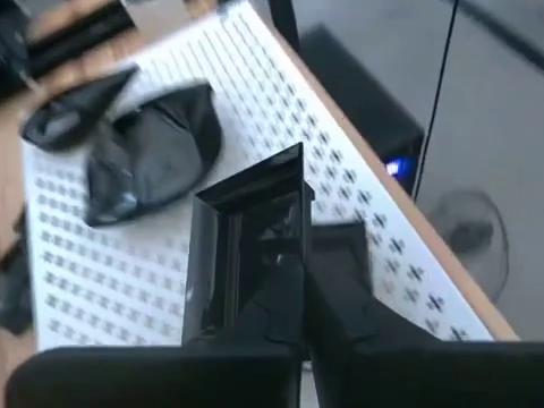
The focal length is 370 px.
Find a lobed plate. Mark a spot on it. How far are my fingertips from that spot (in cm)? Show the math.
Where the fingertips would meet: pixel (303, 269), depth ≈ 10.9 cm
Lobed plate: pixel (152, 147), depth ≈ 22.2 cm
Ahead = object depth - fingertip depth = 22.2 - 10.9 = 11.3 cm
Right of the fingertips ≈ -8.0 cm
Down from the fingertips ≈ -5.4 cm
Distance = sqrt(ahead^2 + right^2 + down^2) = sqrt(11.3^2 + (-8.0)^2 + (-5.4)^2) = 14.9 cm
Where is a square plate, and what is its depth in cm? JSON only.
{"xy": [249, 244], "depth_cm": 14.1}
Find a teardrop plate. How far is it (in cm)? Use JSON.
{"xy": [78, 109], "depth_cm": 26.4}
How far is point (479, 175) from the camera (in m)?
1.22
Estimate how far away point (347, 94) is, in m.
0.85
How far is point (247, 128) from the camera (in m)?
0.24
